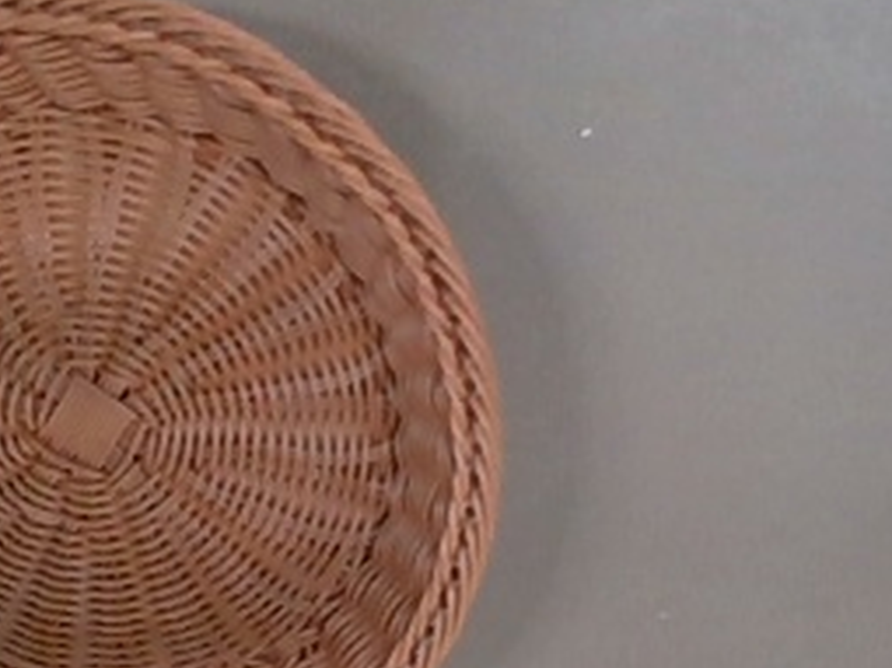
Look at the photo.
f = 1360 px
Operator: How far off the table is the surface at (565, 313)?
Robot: Its height is 0.0 cm.
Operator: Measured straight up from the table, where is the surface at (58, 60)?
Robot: It's 3.7 cm up.
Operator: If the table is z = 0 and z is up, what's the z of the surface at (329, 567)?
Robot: Its height is 1.5 cm.
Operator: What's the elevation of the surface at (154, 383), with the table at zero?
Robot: Its height is 2.0 cm.
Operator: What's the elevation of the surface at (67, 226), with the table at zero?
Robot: It's 1.8 cm up.
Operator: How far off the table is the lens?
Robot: The camera is at 48.6 cm.
